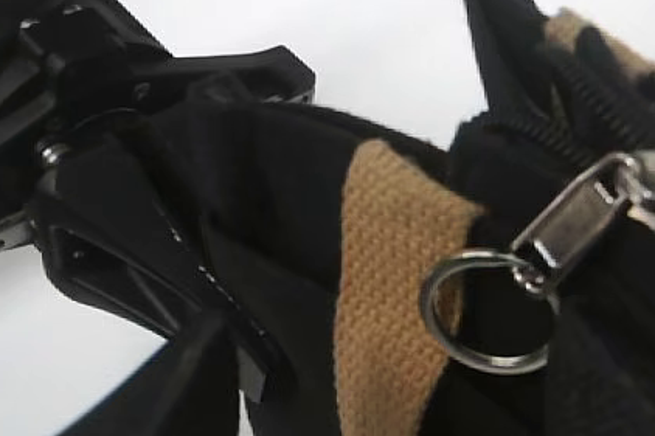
With the gripper as reference, the bag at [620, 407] sits to the right.
The Euclidean distance from the gripper fingertips to the silver zipper at [643, 186] is 50 millimeters.
Along the camera's viewing axis, the bag is 91 millimeters out.
